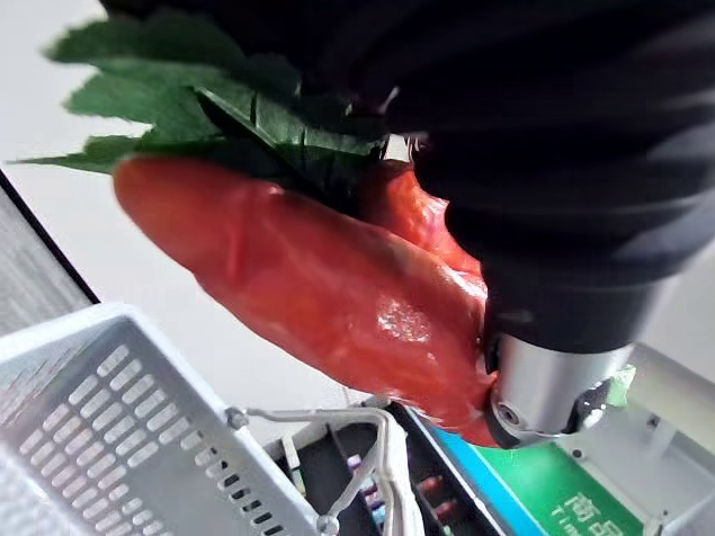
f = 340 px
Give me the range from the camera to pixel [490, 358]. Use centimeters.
Approx. 10.6 centimeters.
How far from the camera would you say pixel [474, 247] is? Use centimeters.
Approx. 8.3 centimeters.
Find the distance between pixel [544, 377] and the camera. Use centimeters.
Approx. 9.8 centimeters.
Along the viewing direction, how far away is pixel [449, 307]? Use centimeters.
Approx. 10.2 centimeters.
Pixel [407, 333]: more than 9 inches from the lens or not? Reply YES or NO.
NO.
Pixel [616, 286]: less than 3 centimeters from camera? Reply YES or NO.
NO.
